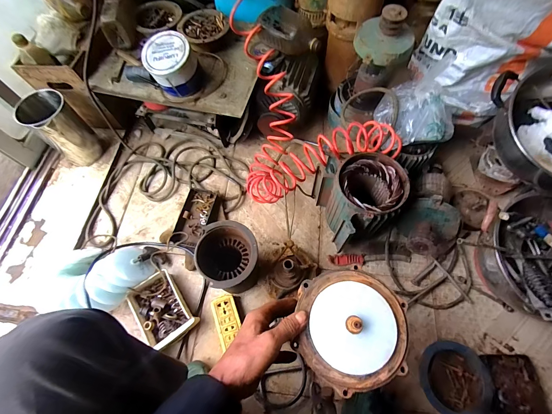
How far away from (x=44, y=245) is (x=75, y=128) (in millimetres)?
365

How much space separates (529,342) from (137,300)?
1003 millimetres

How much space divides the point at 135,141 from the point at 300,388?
0.937 metres

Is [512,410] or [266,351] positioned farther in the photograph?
[512,410]

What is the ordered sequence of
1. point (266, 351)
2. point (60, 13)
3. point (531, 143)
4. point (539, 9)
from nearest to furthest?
1. point (266, 351)
2. point (539, 9)
3. point (531, 143)
4. point (60, 13)

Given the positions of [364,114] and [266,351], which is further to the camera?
[364,114]

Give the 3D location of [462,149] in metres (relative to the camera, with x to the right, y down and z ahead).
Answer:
(0.629, -0.193, 0.920)

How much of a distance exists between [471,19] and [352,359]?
29.76 inches

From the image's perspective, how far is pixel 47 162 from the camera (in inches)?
35.85

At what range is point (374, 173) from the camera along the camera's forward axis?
0.695m

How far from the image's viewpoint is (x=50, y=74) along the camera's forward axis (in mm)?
777

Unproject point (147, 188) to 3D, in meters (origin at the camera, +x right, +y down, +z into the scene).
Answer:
(-0.416, -0.060, 0.884)

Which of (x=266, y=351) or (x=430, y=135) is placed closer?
(x=266, y=351)

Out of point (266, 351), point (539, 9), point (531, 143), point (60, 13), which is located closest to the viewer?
point (266, 351)

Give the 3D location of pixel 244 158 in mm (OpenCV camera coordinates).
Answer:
(-108, -163, 924)

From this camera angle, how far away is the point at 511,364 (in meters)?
0.636

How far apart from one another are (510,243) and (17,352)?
92.4cm

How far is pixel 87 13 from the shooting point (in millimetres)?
779

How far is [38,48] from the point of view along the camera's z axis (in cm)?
77.7

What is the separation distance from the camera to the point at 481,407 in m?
0.604

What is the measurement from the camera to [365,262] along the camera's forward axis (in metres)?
0.762

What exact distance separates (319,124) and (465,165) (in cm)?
49.9

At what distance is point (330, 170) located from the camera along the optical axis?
0.785m
